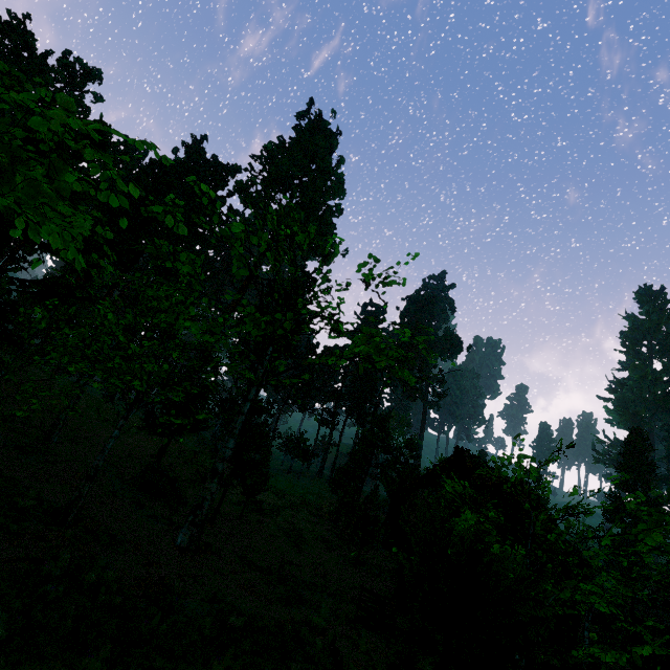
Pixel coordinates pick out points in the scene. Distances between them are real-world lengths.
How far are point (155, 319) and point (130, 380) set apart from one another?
13.0 feet

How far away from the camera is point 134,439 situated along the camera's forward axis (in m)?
30.4

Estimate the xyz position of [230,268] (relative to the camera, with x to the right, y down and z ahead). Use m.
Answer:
(-20.21, -12.90, 65.00)

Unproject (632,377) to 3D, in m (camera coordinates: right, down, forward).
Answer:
(70.46, 10.03, 79.25)

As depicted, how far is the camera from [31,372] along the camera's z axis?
2503 centimetres

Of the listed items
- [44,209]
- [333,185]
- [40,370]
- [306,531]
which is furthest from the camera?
[333,185]

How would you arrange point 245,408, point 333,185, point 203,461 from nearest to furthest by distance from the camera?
point 245,408 < point 203,461 < point 333,185

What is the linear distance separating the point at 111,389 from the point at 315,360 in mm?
6407

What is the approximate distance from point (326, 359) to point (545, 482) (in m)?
6.83

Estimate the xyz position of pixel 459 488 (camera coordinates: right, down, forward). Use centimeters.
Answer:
(208, 257, 561)

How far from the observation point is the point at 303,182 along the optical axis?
5069 centimetres

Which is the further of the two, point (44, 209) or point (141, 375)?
point (141, 375)

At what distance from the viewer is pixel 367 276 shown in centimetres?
1292

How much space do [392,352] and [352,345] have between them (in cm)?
193

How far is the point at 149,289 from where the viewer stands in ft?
45.3

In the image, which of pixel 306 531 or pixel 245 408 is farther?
pixel 306 531

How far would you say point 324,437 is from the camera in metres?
73.1

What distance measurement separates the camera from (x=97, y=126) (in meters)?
3.16

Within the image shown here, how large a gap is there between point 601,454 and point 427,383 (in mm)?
44651

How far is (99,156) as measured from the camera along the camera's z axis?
2588 mm

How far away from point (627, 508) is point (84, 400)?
36062 millimetres

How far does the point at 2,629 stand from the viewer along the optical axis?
17.2 ft

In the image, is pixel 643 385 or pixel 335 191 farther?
pixel 643 385
